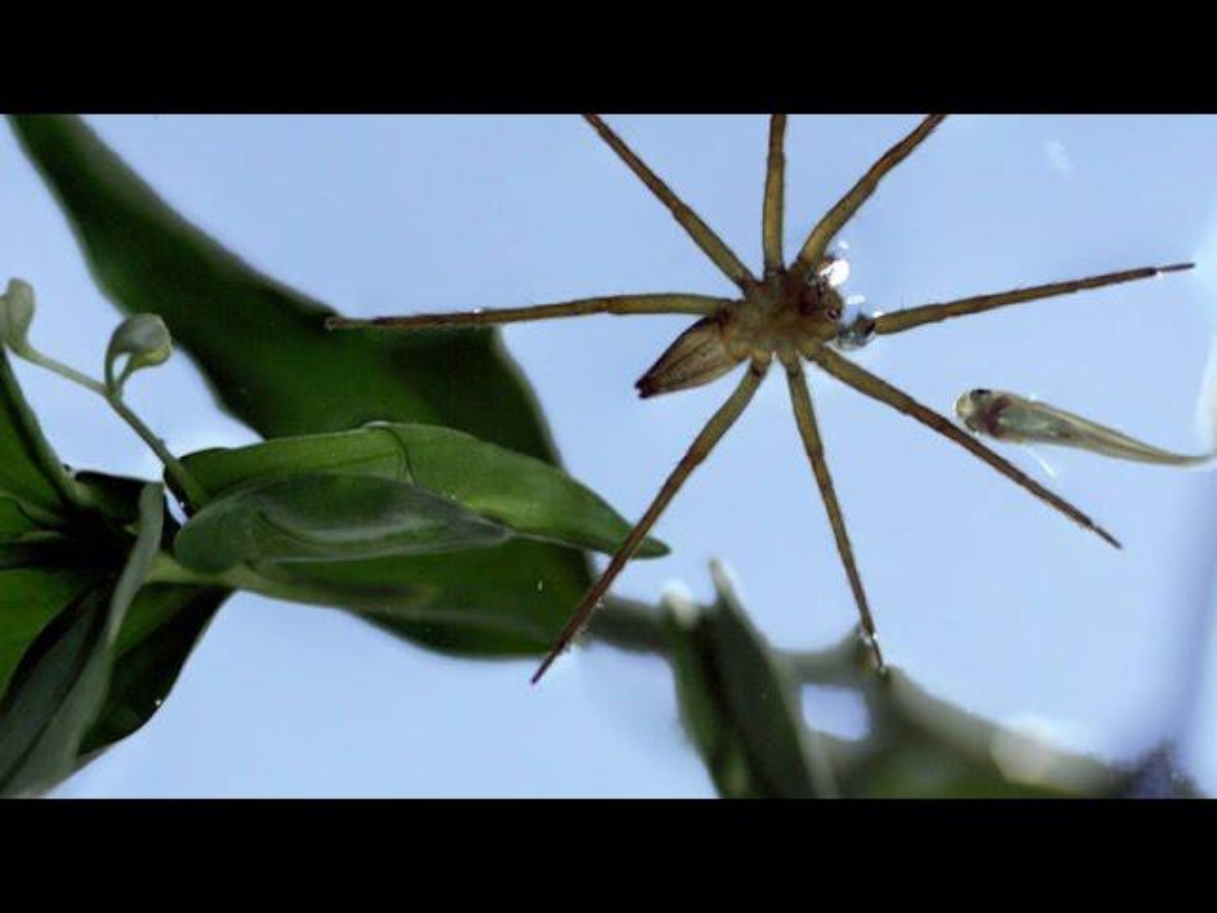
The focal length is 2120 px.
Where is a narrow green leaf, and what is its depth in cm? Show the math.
Pixel: (442, 474)
Edge pixels: (191, 455), (666, 550)
Apparent span = √((666 − 191)² + (550 − 455)²) = 484 px
True span ≈ 3.8 cm
Depth = focal length × true span / apparent span = 2120 × 3.8 / 484 = 16.6 cm
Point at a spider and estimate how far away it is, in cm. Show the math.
Pixel: (769, 335)
Edge pixels: (335, 328), (1187, 267)
Apparent span = √((1187 − 335)² + (328 − 267)²) = 854 px
True span ≈ 7.5 cm
Depth = focal length × true span / apparent span = 2120 × 7.5 / 854 = 18.6 cm
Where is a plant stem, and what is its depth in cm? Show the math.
Pixel: (128, 417)
Edge pixels: (27, 343), (206, 497)
Apparent span = √((206 − 27)² + (497 − 343)²) = 236 px
True span ≈ 1.8 cm
Depth = focal length × true span / apparent span = 2120 × 1.8 / 236 = 16.2 cm
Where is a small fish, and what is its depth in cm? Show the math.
Pixel: (1058, 428)
Edge pixels: (955, 404), (1214, 459)
Apparent span = √((1214 − 955)² + (459 − 404)²) = 265 px
True span ≈ 2.3 cm
Depth = focal length × true span / apparent span = 2120 × 2.3 / 265 = 18.4 cm
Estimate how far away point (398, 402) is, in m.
0.185
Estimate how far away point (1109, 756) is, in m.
0.194
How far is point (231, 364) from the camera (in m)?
0.181
